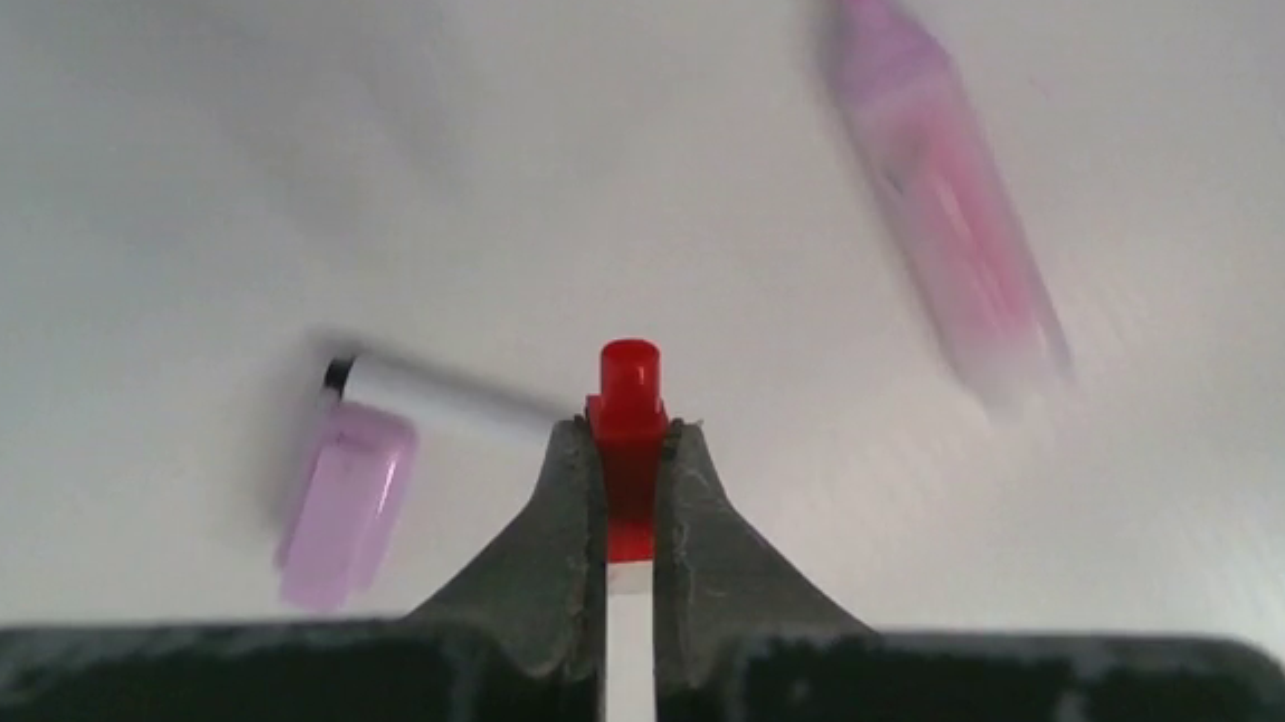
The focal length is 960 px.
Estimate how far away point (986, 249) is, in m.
0.20
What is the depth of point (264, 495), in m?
0.22
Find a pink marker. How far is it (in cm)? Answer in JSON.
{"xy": [897, 81], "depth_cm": 19.4}
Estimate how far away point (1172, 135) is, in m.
0.21
